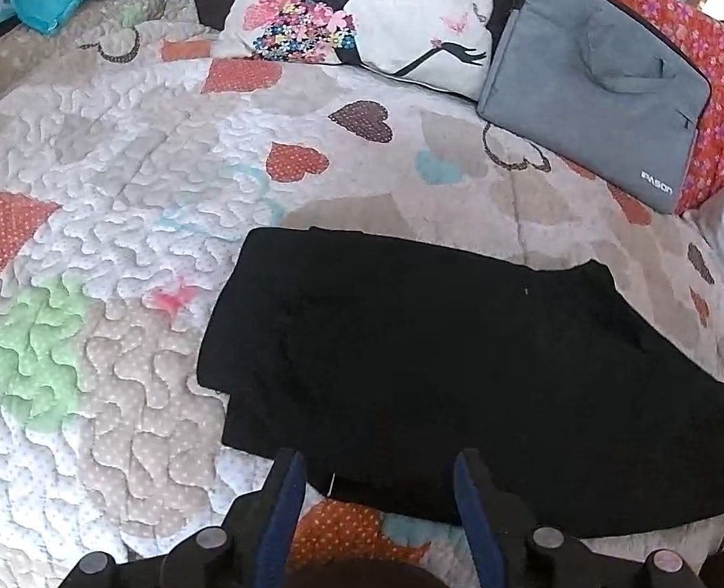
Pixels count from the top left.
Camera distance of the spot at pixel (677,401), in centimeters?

It's 29.6 centimeters away.

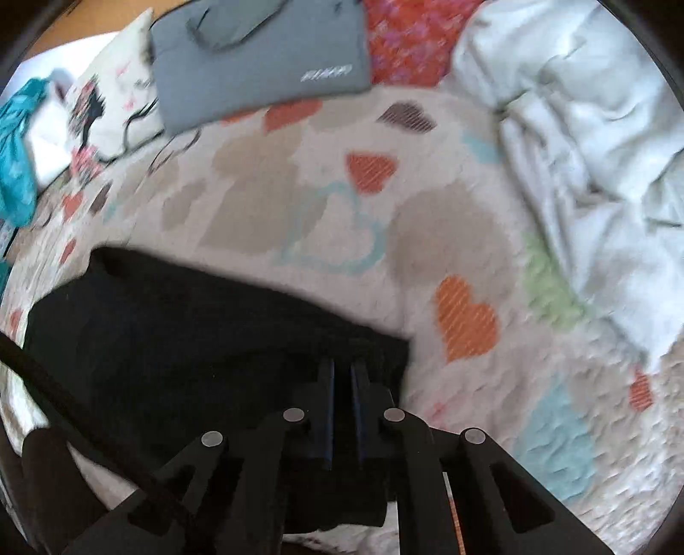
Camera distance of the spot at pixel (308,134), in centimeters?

It's 27.5 centimeters away.

